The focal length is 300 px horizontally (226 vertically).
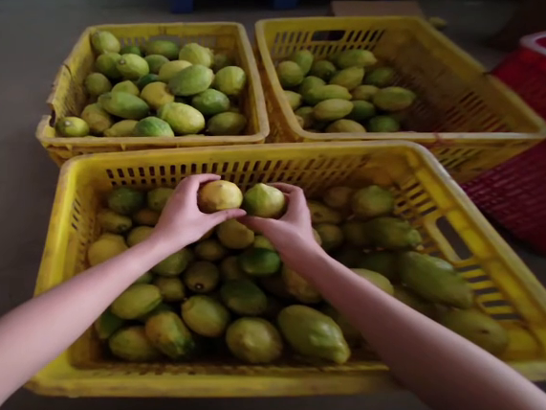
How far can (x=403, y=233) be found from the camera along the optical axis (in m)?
0.47

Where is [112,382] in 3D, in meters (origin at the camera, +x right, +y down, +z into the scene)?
(-0.128, 0.198, 0.223)

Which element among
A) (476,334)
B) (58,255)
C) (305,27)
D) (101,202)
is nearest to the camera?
(58,255)

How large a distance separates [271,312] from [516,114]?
0.55 m

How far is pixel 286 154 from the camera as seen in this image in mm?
464

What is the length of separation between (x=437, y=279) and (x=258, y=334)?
21.9 cm

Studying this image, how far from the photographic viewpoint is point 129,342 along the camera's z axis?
14.38 inches

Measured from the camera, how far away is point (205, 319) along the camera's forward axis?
378 millimetres

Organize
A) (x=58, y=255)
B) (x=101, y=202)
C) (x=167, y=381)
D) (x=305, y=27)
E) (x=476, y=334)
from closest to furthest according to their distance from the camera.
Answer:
(x=167, y=381), (x=58, y=255), (x=476, y=334), (x=101, y=202), (x=305, y=27)

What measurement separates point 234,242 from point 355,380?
0.24 m

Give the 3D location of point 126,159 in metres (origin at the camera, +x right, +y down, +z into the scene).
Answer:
(-0.200, -0.087, 0.389)

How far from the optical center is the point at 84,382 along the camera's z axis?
216 mm

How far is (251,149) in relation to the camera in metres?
0.44

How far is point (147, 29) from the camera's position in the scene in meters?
0.64

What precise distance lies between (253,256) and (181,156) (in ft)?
0.71

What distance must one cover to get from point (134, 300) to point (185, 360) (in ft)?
0.38

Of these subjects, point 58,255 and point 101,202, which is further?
point 101,202

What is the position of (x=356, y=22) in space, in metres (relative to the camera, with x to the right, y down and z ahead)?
(0.165, -0.528, 0.769)

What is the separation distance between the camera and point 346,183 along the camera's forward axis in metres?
0.58

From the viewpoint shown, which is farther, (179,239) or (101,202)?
(101,202)

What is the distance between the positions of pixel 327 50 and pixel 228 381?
89.8 cm

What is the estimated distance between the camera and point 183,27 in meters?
0.66
